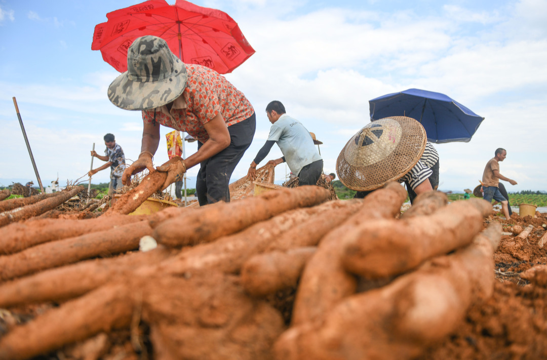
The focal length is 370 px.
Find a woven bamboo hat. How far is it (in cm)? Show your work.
Pixel: (381, 153)
Edges: (340, 179), (423, 127)
Size in the image = √((423 − 340)² + (179 − 127)²) = 98 px
Physical size ≈ 45.0 cm
Depth = focal length × physical size / size in the image = 370 × 45.0 / 98 = 169.9 cm
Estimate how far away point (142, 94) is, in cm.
137.7
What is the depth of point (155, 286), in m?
0.701
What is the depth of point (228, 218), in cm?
88.8
